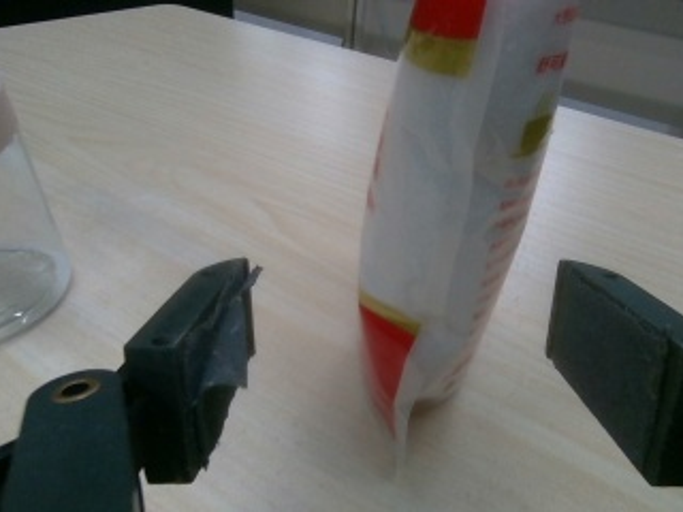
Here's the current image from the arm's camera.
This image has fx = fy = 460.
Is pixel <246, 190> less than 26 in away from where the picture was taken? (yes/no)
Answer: yes
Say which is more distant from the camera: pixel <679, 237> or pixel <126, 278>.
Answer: pixel <679, 237>
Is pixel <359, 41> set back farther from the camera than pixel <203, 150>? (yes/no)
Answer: yes
